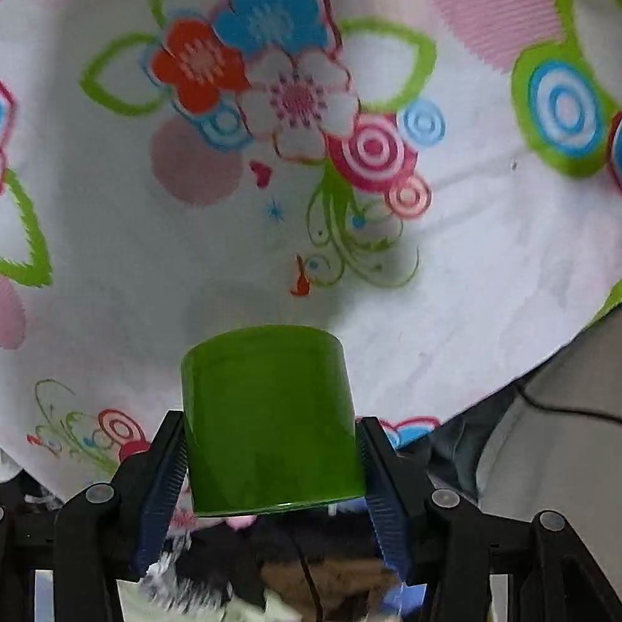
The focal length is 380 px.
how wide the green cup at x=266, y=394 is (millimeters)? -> Around 47 millimeters
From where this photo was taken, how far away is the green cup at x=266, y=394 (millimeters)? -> Around 95 millimeters
